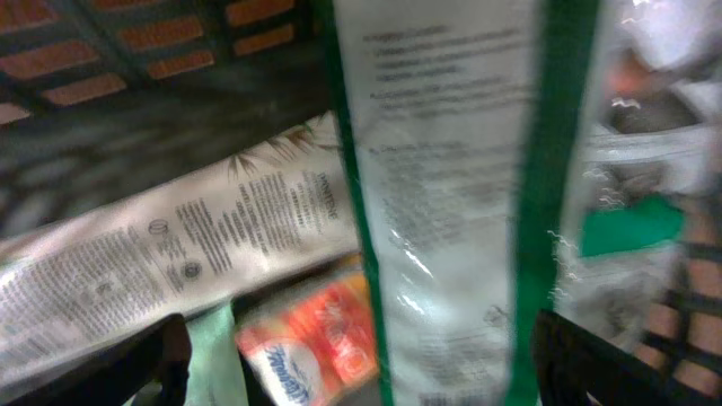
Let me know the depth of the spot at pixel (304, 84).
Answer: I'd say 186 mm.
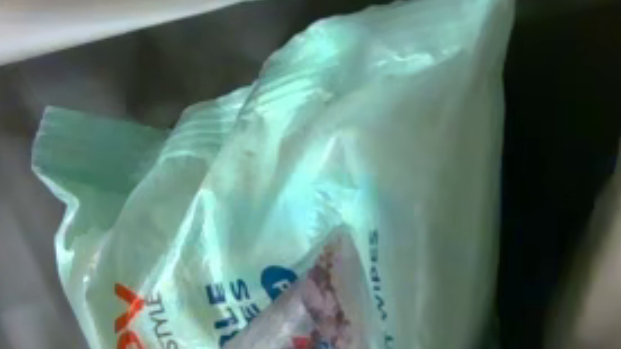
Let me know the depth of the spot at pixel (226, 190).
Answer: I'd say 90 mm.
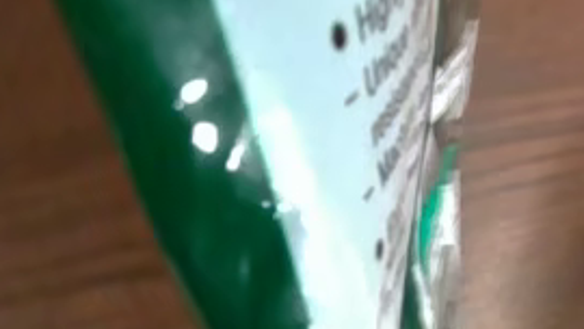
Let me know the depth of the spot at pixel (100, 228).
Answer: I'd say 200 mm.
